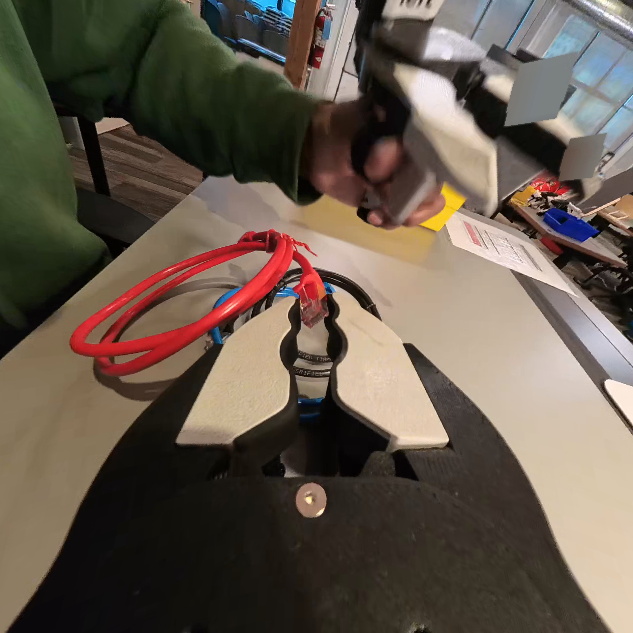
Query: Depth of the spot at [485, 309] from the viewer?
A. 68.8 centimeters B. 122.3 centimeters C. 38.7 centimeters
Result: C. 38.7 centimeters
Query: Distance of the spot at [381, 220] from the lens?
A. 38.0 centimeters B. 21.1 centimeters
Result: B. 21.1 centimeters
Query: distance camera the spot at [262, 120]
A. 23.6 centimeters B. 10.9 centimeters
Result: A. 23.6 centimeters
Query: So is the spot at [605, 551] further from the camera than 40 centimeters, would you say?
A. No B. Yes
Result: A. No
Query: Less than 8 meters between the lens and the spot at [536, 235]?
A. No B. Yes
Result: B. Yes
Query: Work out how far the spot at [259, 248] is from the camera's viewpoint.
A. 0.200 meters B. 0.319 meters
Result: A. 0.200 meters
